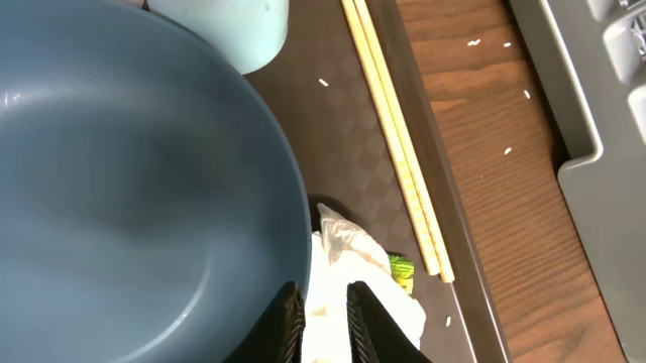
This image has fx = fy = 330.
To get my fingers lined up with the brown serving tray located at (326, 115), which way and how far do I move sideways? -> Right 0.1 cm
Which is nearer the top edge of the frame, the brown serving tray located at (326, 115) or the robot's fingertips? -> The brown serving tray located at (326, 115)
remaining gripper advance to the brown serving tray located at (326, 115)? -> 12.2 cm
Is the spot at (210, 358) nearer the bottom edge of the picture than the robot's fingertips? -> Yes
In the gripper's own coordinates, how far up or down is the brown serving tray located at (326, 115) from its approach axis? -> Up 2.2 cm
